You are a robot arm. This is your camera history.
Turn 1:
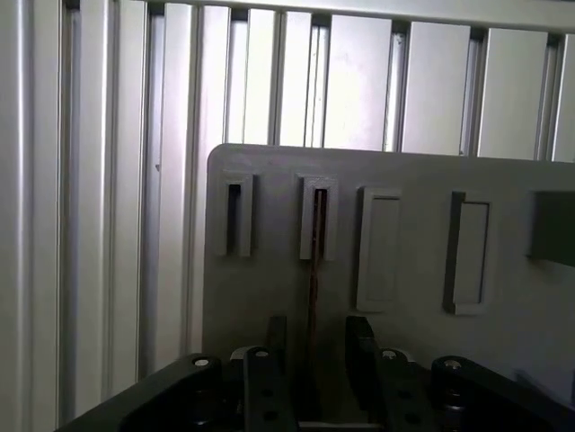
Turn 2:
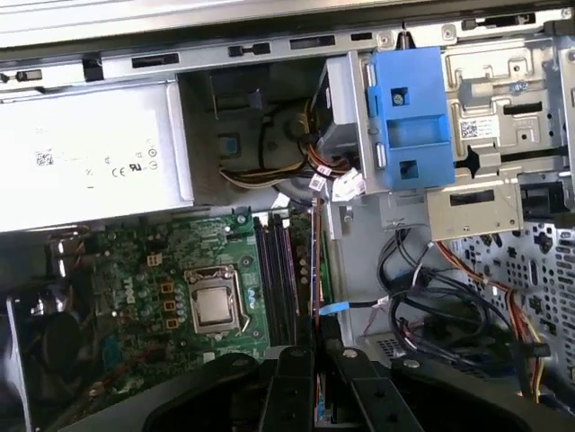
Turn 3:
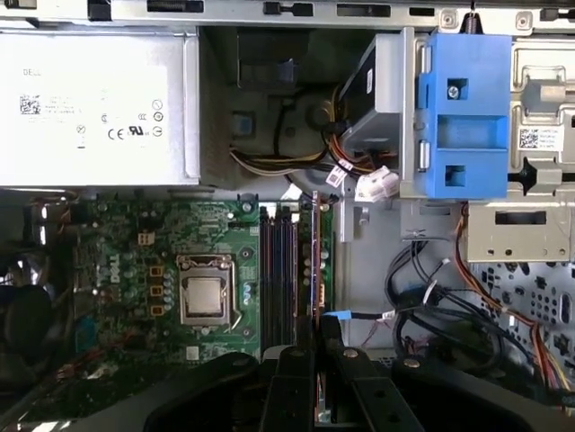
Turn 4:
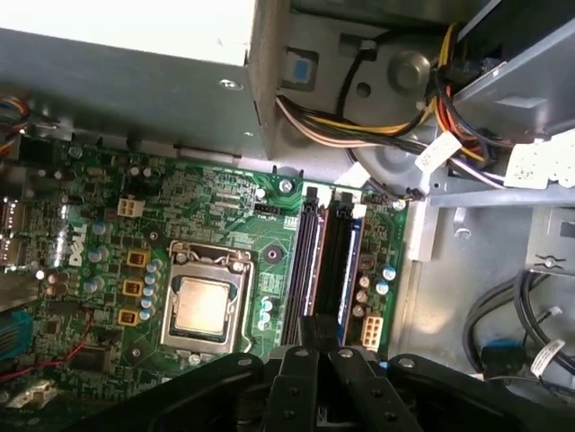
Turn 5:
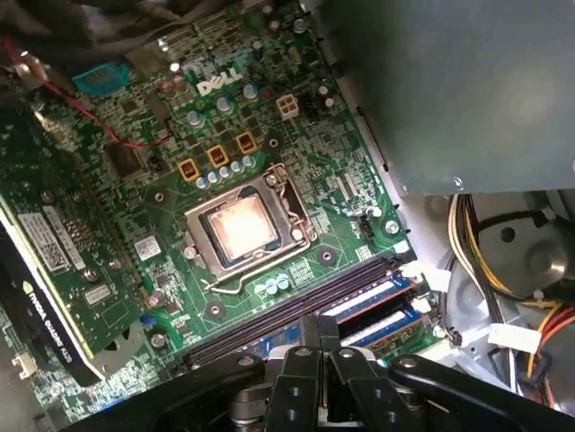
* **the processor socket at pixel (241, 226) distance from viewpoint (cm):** 20.7
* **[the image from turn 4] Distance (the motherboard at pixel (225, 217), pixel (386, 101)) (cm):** 12.8
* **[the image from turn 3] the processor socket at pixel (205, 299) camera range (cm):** 32.8
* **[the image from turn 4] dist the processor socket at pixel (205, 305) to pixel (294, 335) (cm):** 5.8
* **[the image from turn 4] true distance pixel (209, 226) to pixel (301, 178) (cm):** 6.5
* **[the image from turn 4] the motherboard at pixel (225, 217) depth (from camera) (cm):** 22.2
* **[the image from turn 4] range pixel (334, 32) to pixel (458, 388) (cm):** 21.5
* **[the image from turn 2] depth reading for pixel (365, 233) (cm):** 38.3
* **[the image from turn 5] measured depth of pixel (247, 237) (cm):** 20.8
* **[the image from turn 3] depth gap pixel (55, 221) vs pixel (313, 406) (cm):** 20.5
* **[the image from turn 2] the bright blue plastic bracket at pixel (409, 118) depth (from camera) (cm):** 21.0
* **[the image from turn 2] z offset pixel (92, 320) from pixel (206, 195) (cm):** 4.7
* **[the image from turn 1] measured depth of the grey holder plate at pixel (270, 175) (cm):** 16.5
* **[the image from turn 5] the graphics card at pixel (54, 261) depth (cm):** 14.6
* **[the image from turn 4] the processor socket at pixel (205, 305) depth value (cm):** 21.8
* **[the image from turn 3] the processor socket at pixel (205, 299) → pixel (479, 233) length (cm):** 23.6
